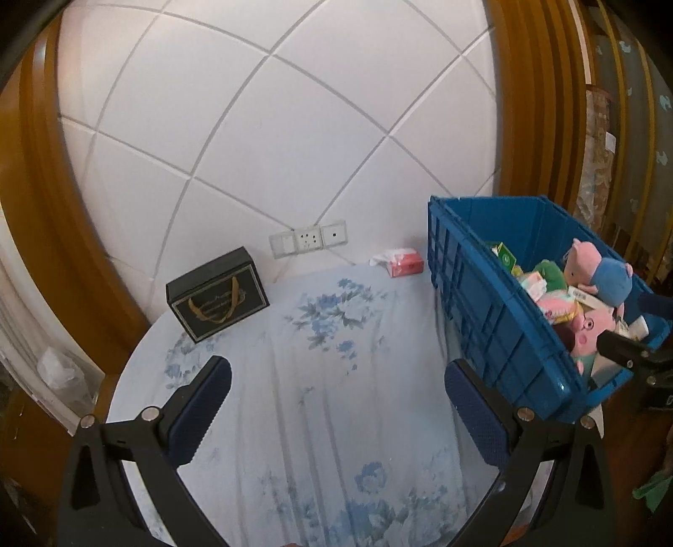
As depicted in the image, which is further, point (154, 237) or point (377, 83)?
point (154, 237)

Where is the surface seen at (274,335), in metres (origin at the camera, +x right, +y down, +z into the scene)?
(-0.174, 0.144, 0.713)

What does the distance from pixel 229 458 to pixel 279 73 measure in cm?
95.5

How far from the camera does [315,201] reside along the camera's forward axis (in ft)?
2.522

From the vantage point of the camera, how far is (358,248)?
896 millimetres

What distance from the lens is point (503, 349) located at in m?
0.334

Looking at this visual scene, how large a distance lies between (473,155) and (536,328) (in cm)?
74.5

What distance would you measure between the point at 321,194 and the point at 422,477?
0.779m

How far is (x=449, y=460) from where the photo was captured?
0.387 meters

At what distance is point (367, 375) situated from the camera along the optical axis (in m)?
0.581

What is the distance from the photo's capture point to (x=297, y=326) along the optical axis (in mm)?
730

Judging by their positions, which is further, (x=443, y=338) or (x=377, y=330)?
(x=377, y=330)

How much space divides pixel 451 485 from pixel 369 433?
0.687 ft

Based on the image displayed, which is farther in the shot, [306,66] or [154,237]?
[154,237]

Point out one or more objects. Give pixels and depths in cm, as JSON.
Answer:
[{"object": "black box", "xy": [217, 293], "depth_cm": 67.9}, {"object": "blue crate", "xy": [496, 312], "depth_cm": 34.9}]

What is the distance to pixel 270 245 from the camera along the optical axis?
82.4cm

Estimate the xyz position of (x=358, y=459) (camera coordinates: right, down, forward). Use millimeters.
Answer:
(44, 343, 425)

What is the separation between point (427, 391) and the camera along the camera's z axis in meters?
0.522
